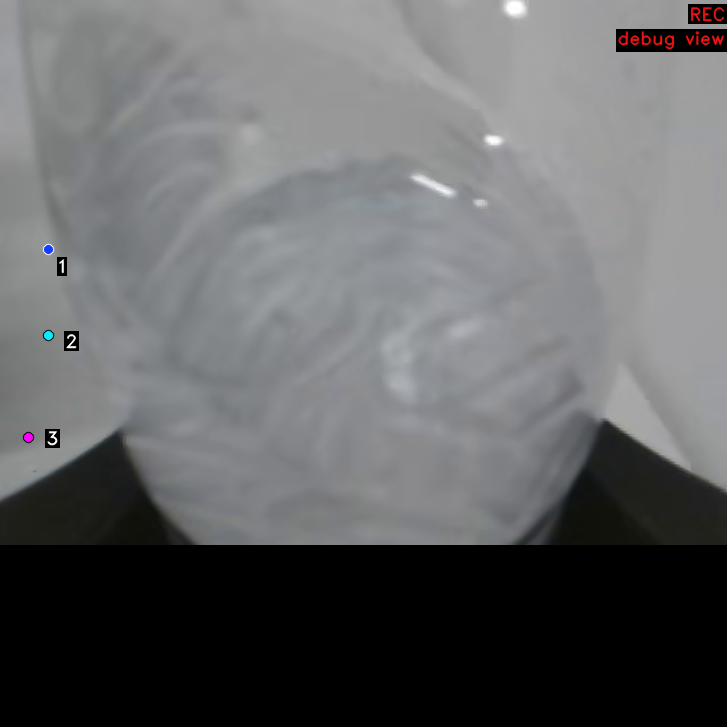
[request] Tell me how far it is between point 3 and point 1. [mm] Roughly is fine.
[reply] The segment joining point 3 and point 1 has a length of 87 millimeters.
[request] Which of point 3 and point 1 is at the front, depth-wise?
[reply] Out of point 3 and point 1, closest to the camera is point 3.
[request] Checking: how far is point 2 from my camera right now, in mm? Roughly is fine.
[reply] The image puts point 2 at a depth of 236 millimeters.
